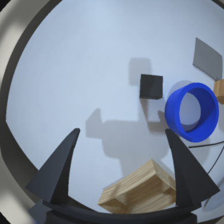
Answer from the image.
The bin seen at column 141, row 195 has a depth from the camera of 169mm.
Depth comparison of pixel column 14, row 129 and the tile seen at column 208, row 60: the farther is pixel column 14, row 129.
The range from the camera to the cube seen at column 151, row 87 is 132mm.
